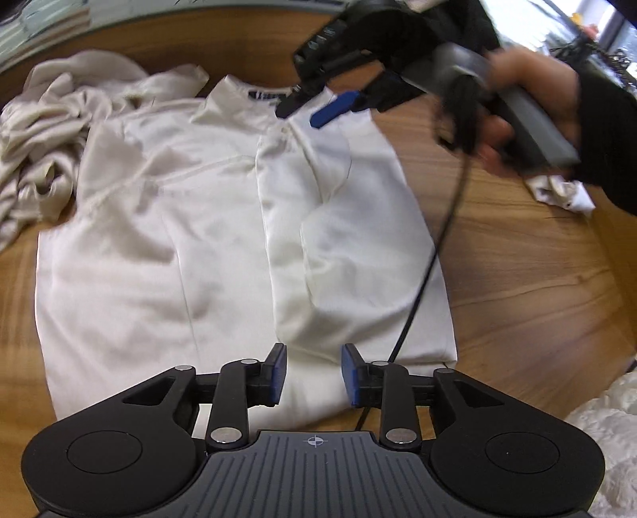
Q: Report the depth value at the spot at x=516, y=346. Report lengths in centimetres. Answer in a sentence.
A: In camera coordinates, the spot at x=516, y=346 has a depth of 27.2 centimeters.
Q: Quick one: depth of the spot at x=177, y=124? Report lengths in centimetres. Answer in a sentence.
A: The spot at x=177, y=124 lies at roughly 31.2 centimeters from the camera.
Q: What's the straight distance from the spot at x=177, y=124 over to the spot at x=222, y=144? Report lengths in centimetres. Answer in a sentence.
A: The distance from the spot at x=177, y=124 to the spot at x=222, y=144 is 7.5 centimeters.
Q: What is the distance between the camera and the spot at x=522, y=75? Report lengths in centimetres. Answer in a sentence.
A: The estimated depth of the spot at x=522, y=75 from the camera is 11.1 centimeters.
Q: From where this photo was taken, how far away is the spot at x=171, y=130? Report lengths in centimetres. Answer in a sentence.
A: The spot at x=171, y=130 lies at roughly 30.7 centimeters from the camera.
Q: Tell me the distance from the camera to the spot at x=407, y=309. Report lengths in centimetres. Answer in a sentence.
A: In this image, the depth of the spot at x=407, y=309 is roughly 24.5 centimeters.
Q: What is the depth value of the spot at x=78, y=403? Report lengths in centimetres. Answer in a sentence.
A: Looking through the camera, the spot at x=78, y=403 is about 14.8 centimeters away.
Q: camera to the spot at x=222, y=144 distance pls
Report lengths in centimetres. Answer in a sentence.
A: Along the camera's viewing axis, the spot at x=222, y=144 is 31.5 centimeters out.
